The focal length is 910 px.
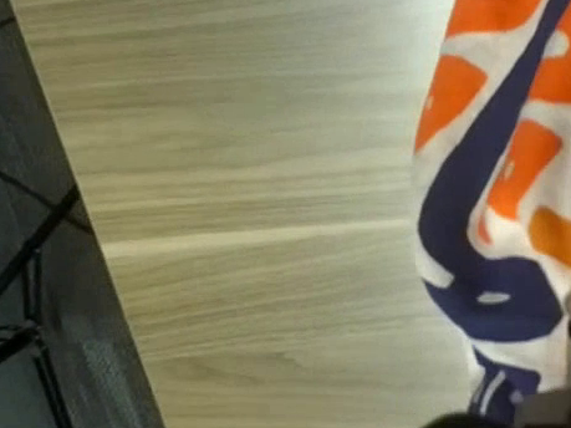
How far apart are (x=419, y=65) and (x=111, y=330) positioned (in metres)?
1.254

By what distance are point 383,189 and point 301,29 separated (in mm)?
99

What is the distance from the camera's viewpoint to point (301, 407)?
0.603 metres

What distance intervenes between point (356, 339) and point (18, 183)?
1161 millimetres

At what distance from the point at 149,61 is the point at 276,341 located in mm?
187

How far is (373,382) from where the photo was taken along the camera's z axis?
1.880 feet

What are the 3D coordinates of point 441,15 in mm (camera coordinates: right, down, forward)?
(79, -101, 463)

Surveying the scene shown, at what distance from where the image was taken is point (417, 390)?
561 millimetres

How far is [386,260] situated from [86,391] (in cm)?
128.9

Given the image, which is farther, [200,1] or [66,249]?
[66,249]

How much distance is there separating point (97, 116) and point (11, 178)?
3.568ft

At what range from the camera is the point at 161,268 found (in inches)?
23.93

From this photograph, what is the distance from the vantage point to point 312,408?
1.967ft

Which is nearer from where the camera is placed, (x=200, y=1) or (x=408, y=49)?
(x=408, y=49)

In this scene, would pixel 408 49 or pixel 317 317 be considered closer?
pixel 408 49

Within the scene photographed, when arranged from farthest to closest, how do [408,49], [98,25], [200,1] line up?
[98,25]
[200,1]
[408,49]

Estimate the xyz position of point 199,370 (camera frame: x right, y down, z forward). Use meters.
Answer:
(-0.055, 0.105, 0.626)

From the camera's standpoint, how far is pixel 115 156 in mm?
590

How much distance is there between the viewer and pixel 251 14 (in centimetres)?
51.5

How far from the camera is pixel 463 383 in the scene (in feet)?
1.784

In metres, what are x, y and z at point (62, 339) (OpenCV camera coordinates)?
(-0.381, 0.222, 1.700)

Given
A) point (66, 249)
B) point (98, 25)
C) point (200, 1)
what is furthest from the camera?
point (66, 249)

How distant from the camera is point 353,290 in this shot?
1.820 feet
